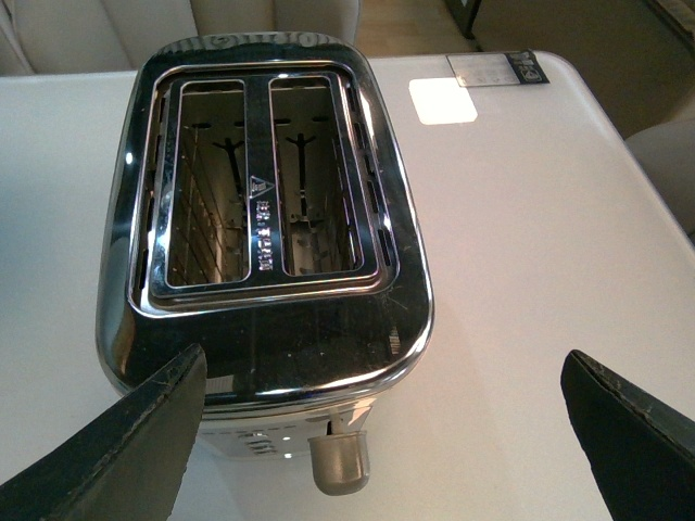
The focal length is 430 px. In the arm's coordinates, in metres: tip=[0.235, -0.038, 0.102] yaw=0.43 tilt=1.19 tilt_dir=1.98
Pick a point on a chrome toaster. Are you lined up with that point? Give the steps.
Chrome toaster: at (261, 216)
Going straight down, the gripper lands at: (345, 489)
Offset right in the image ≈ -0.046 m
Offset up in the image ≈ 0.105 m
Image right, in the arm's axes = (cos(yaw), sin(yaw)) = (cos(0.43), sin(0.43)) = (0.909, 0.417)
Image up, in the arm's axes = (-sin(yaw), cos(yaw)) = (-0.417, 0.909)
Move = offset right × image right + offset up × image up = -0.046 × (0.909, 0.417) + 0.105 × (-0.417, 0.909) = (-0.086, 0.076) m
Goal = tip + move = (0.235, -0.038) + (-0.086, 0.076) = (0.149, 0.038) m
Distance to move = √((-0.086)² + 0.076²) = 0.115 m
Lined up (within 0.02 m)? 0.115 ≥ 0.02, so no
